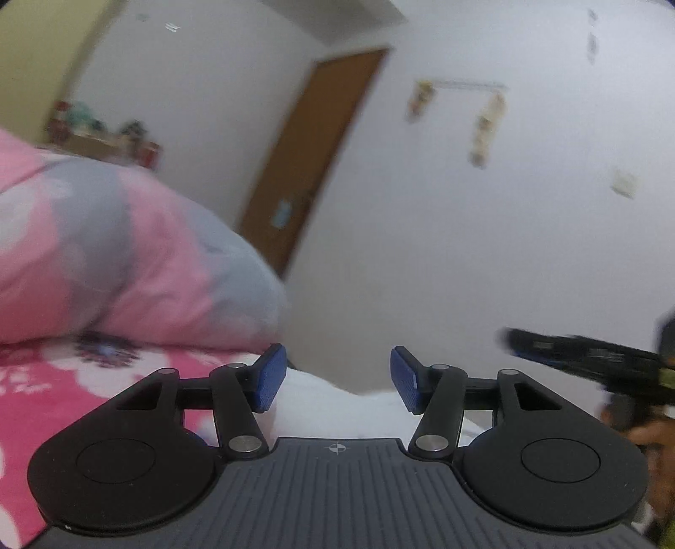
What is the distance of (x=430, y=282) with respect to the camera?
1181 mm

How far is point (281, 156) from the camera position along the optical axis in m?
2.036

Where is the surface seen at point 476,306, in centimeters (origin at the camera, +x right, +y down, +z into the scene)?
(48.4, 10.0, 103.9)

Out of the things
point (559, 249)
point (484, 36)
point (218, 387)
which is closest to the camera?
point (218, 387)

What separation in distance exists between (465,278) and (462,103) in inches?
31.26

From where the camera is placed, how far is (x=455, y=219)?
1.148 m

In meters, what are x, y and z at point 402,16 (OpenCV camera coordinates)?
(0.416, -1.710, 1.508)

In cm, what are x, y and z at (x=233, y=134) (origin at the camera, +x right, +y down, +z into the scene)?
(-76.1, -104.5, 204.7)

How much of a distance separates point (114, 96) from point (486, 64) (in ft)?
6.963

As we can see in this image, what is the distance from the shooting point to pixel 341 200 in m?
1.594

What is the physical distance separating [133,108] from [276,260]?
1.406 m

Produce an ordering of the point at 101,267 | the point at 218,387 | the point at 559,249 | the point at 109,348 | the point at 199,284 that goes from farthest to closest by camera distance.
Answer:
the point at 559,249, the point at 199,284, the point at 109,348, the point at 101,267, the point at 218,387

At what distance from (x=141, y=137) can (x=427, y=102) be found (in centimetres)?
168.2

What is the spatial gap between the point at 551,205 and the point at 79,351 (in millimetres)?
1306

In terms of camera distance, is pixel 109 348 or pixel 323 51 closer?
pixel 109 348

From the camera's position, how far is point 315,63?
205.8 cm

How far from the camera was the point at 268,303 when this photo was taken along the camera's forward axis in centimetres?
66.8

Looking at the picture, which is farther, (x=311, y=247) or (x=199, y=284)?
(x=311, y=247)

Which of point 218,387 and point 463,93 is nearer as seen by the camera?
point 218,387

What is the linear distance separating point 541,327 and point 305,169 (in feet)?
4.934

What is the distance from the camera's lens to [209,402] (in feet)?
0.282

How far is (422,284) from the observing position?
120.5 centimetres

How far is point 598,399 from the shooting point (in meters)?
0.680
